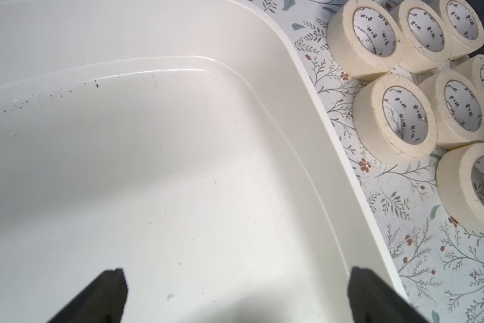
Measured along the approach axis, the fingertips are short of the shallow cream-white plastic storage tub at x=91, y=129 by 164 millimetres.
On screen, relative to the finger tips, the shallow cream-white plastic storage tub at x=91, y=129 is higher.
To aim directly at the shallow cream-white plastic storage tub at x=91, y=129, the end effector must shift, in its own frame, down.
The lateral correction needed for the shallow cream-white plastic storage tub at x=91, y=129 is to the left.
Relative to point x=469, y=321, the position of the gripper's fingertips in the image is higher.
